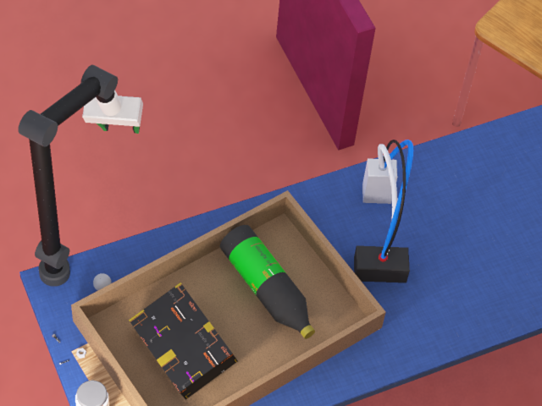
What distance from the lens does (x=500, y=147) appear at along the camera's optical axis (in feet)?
12.193

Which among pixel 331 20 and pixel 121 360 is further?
pixel 331 20

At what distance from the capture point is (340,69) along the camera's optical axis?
4309mm

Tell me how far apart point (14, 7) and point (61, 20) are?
166 mm

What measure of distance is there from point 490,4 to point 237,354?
6.826 feet

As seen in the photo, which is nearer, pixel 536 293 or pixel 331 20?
pixel 536 293

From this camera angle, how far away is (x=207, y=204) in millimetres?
4416

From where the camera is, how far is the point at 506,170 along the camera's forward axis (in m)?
3.677

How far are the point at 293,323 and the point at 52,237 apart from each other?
1.914ft

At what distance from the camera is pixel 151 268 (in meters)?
3.365

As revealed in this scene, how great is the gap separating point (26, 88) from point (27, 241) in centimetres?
57.9

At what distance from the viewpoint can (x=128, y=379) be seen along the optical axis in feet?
10.505

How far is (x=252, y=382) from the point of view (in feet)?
10.814

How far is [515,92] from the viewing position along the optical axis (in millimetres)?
4733

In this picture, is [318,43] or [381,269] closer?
[381,269]

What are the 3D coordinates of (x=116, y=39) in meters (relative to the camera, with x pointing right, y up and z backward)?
(-0.508, 0.538, -4.757)

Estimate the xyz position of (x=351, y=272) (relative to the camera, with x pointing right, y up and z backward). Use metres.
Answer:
(0.187, -0.164, -3.391)

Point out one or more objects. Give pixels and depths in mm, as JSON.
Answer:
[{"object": "box", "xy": [183, 341], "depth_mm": 3256}]
